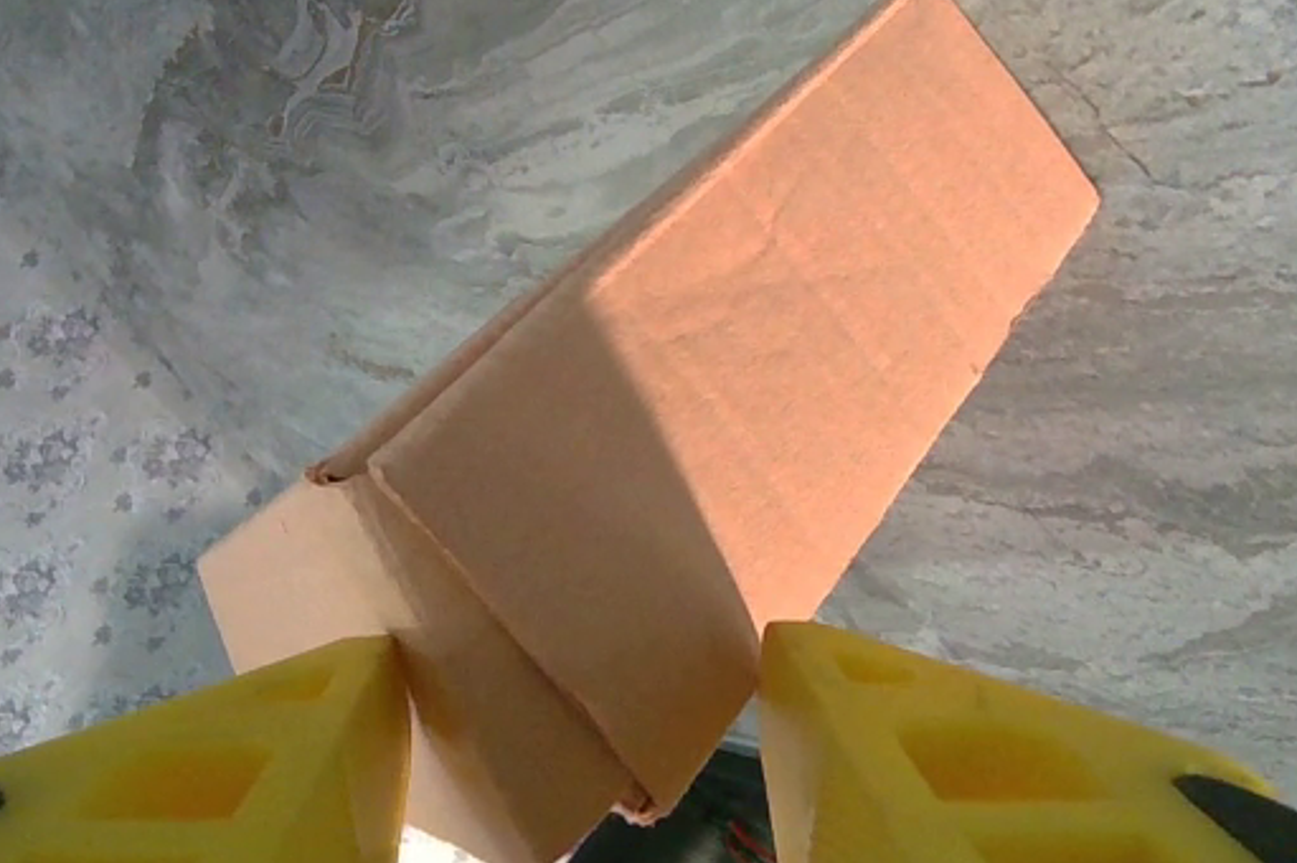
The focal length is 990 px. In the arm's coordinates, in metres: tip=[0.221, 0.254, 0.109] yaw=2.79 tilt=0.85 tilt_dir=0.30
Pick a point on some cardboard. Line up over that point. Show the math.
Cardboard: pixel (661, 453)
Where the gripper would land: (588, 675)
Offset right in the picture ≈ -0.006 m (as if seen from straight overhead; perspective puts the point's pixel right of the landing spot)
Offset up in the picture ≈ 0.012 m
Picture right, in the arm's axes = (cos(yaw), sin(yaw)) = (cos(2.79), sin(2.79)) = (-0.939, 0.344)
Picture up, in the arm's axes = (-sin(yaw), cos(yaw)) = (-0.344, -0.939)
Move = offset right × picture right + offset up × picture up = -0.006 × (-0.939, 0.344) + 0.012 × (-0.344, -0.939) = (0.002, -0.013) m
New position = tip + move = (0.221, 0.254) + (0.002, -0.013) = (0.223, 0.241) m
Length of the move = √(0.002² + (-0.013)²) = 0.013 m
Lined up before moving (within 0.02 m)? 0.013 < 0.02, so yes
